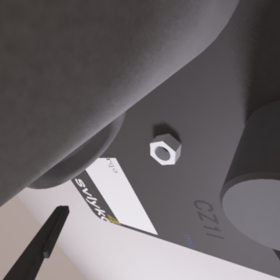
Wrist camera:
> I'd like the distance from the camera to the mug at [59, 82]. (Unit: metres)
Maybe 0.021 metres.
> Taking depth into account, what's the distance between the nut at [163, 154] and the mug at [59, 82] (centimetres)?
Around 13.0 centimetres.
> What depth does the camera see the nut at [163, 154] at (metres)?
Around 0.147 metres.
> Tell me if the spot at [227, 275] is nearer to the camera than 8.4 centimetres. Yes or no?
no
